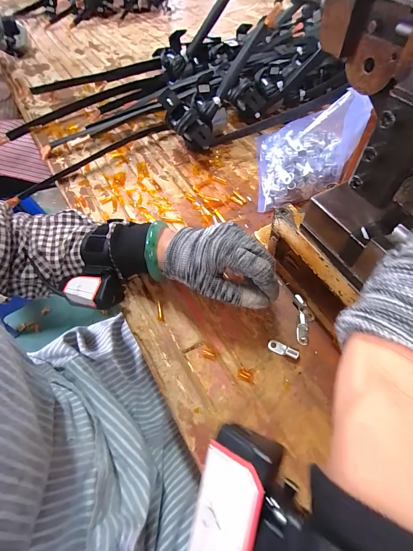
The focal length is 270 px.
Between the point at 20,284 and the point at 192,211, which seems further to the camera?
the point at 192,211

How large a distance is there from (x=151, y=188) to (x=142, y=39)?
2.229 feet

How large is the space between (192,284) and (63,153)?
411 mm

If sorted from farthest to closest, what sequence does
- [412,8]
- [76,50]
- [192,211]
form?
[76,50], [192,211], [412,8]

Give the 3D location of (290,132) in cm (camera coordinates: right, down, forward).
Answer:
(13.0, -22.1, 40.8)

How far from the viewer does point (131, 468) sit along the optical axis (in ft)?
1.129

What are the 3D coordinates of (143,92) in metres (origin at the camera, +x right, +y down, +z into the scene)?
(-0.130, -0.377, 0.557)

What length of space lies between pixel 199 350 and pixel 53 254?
0.194 metres

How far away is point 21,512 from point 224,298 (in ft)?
0.688

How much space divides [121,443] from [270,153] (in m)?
0.444

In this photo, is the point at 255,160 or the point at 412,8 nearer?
the point at 412,8

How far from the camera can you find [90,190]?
0.444 m

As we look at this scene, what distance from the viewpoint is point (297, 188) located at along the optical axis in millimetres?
380

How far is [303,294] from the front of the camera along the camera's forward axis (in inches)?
12.17

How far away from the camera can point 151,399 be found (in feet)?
1.323

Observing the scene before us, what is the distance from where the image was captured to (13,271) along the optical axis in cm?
32.3

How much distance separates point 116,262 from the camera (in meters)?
0.308

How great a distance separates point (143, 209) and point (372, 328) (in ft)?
1.221

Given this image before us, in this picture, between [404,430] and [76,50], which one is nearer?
[404,430]

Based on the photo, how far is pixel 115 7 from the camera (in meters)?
0.932

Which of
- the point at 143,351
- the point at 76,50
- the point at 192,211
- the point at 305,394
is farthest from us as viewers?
the point at 76,50

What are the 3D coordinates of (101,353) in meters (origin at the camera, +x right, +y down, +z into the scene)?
(-0.148, 0.110, 0.401)

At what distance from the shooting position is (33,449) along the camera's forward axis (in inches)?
8.87
